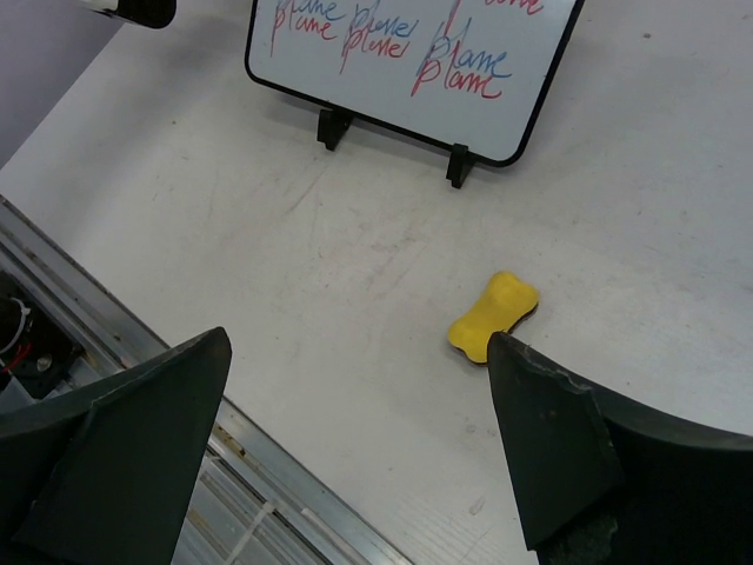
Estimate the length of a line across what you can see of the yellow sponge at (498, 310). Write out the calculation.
Physical size ≈ 7.0 cm
Edges: (464, 352), (523, 282)
Size in pixels = √((523 - 464)² + (352 - 282)²) = 92 px
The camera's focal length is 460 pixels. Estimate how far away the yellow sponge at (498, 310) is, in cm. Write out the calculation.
Distance from the camera = focal length · physical size / size in pixels = 460 · 7.0 / 92 = 35.0 cm
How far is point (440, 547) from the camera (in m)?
0.32
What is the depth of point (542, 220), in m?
0.38
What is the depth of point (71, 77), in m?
0.73
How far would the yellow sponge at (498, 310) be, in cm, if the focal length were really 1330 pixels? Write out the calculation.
Distance from the camera = focal length · physical size / size in pixels = 1330 · 7.0 / 92 = 101.2 cm
